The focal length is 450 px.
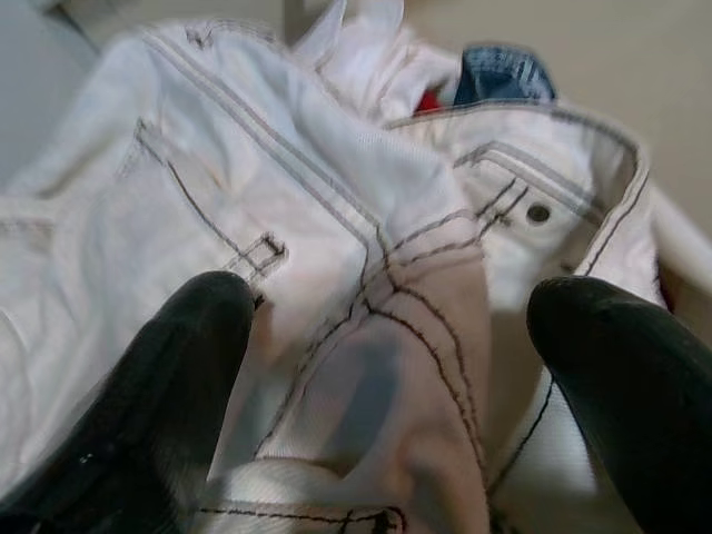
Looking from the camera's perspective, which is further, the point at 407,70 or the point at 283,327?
the point at 407,70

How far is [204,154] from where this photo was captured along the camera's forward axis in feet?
0.52

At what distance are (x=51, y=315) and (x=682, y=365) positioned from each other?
0.504 ft

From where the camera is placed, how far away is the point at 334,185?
0.14m

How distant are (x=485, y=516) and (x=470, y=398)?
2.0 centimetres

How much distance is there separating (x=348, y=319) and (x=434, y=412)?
1.34 inches

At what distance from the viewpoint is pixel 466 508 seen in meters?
0.07

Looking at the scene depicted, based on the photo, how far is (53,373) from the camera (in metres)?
0.12

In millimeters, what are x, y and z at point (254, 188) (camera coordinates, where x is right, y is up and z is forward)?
(-32, 23, 143)

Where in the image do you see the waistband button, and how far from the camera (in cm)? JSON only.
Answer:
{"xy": [540, 211], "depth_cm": 12.7}

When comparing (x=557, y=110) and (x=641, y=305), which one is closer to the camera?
(x=641, y=305)

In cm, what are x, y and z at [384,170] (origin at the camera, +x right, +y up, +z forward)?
(0.8, 2.6, 12.8)

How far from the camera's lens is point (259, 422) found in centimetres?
10.4

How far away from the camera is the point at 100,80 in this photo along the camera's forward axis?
0.607 ft

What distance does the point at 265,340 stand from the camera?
115 millimetres

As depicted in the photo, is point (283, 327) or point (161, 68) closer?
point (283, 327)

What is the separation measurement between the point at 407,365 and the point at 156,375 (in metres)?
0.04

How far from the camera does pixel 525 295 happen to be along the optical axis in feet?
0.38
